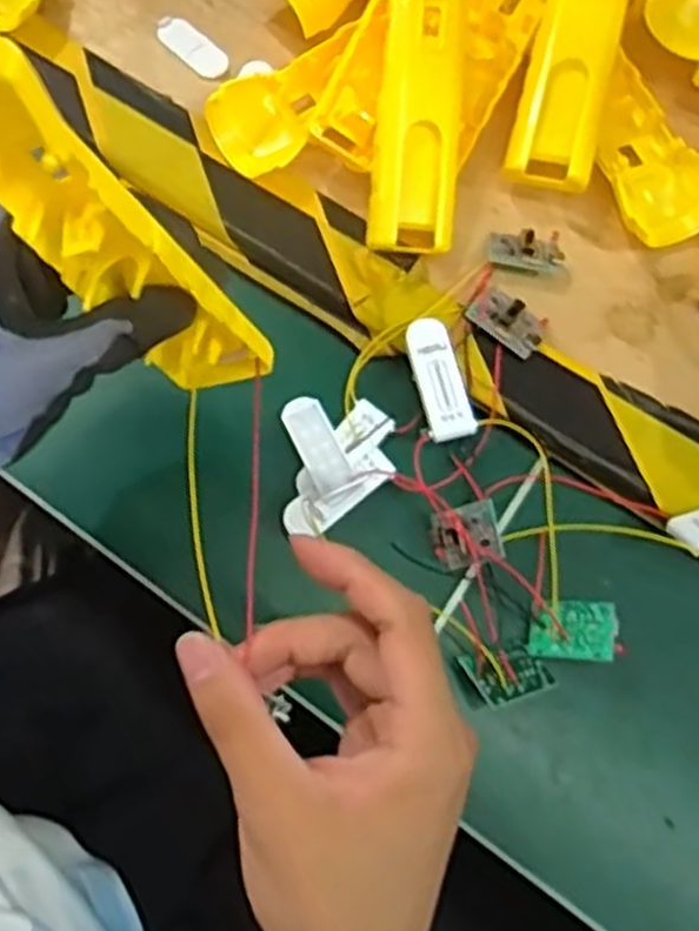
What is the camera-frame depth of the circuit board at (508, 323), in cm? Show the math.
Edges: (473, 297), (541, 344)
Physical size parallel to the image plane ≈ 4.0 cm
Apparent size = √((541 - 473)² + (344 - 297)²) = 83 px
Focal length ≈ 920 px
Depth = focal length × physical size / apparent size = 920 × 4.0 / 83 = 44.3 cm
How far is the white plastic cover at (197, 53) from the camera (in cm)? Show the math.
Edges: (159, 21), (225, 76)
Physical size parallel to the image plane ≈ 4.9 cm
Apparent size = √((225 - 159)² + (76 - 21)²) = 86 px
Depth = focal length × physical size / apparent size = 920 × 4.9 / 86 = 52.4 cm
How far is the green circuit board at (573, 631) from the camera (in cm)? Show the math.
Edges: (528, 631), (619, 631)
Physical size parallel to the image plane ≈ 4.0 cm
Apparent size = 619 - 528 = 91 px
Depth = focal length × physical size / apparent size = 920 × 4.0 / 91 = 40.4 cm
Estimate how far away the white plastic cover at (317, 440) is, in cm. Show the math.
Edges: (295, 398), (337, 491)
Physical size parallel to the image plane ≈ 4.8 cm
Apparent size = √((337 - 295)² + (491 - 398)²) = 102 px
Depth = focal length × physical size / apparent size = 920 × 4.8 / 102 = 43.3 cm
